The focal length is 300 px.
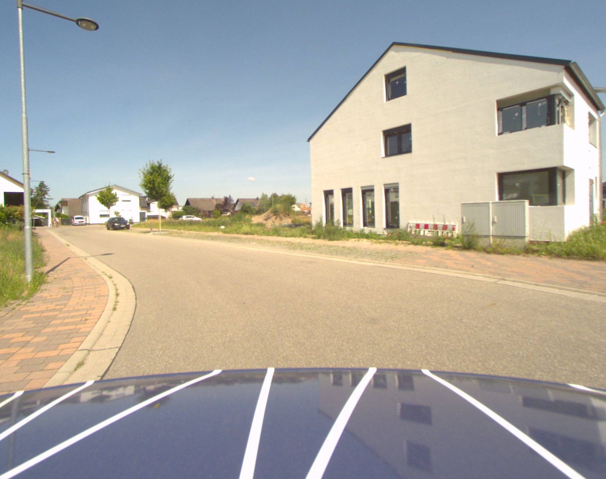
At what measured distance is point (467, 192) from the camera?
13193 millimetres

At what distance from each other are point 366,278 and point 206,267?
471 cm

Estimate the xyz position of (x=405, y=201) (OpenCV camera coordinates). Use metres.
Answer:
(4.86, -1.91, 15.17)

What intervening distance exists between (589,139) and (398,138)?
7666 mm

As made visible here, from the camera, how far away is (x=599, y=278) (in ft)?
21.9

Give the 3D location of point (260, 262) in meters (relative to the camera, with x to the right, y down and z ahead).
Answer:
(-1.42, 0.71, 9.56)

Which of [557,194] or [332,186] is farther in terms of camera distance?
[332,186]

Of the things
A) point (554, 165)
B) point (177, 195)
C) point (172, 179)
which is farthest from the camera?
point (177, 195)

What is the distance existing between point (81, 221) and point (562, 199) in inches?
2414

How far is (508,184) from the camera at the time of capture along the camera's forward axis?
12463mm

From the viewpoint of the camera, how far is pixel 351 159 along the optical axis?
1717cm

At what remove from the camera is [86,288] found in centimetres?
668

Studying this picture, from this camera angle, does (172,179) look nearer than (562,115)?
No

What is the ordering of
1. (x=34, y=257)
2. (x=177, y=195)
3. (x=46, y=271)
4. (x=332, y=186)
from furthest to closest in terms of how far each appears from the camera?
(x=177, y=195)
(x=332, y=186)
(x=34, y=257)
(x=46, y=271)

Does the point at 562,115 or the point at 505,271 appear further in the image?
the point at 562,115

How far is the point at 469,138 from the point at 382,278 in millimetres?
9128

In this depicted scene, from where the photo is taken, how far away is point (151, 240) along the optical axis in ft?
59.3

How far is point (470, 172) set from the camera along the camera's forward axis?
13001mm

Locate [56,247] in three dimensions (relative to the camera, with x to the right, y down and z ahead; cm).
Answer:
(-1344, 48, 1505)

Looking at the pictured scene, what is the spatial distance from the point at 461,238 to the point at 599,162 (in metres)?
12.6

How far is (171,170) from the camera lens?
866 inches

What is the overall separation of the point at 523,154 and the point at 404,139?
7161 millimetres

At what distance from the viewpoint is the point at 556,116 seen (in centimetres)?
1116
